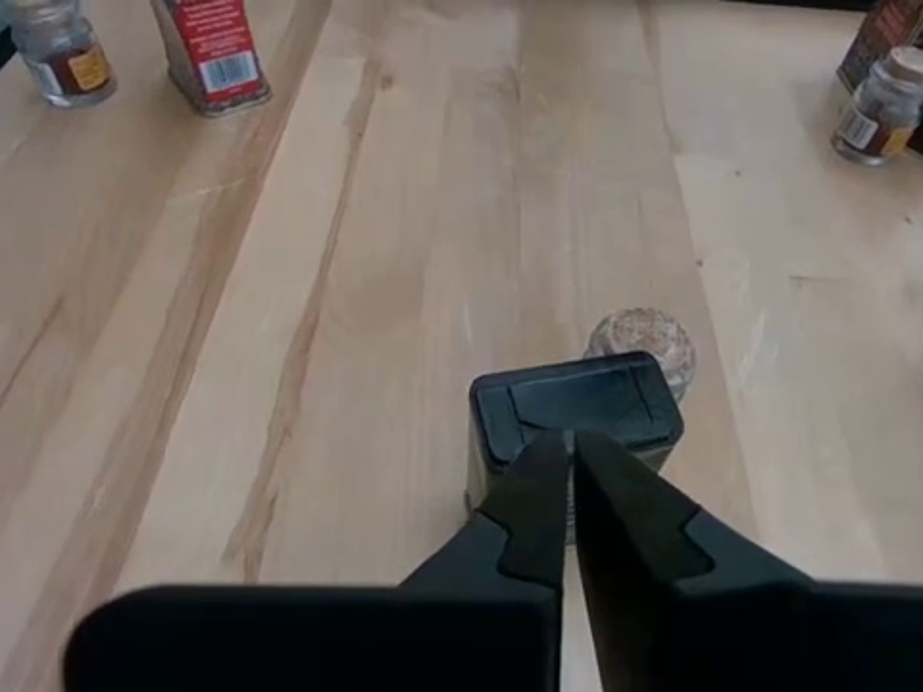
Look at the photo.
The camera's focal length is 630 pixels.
Measured left/right from the fingertips, the small jar at 881,116 sits two hundred twelve millimetres right.
Judging by the wrist camera, the tool tip reaches alignment with the small jar at 881,116 by moving up.
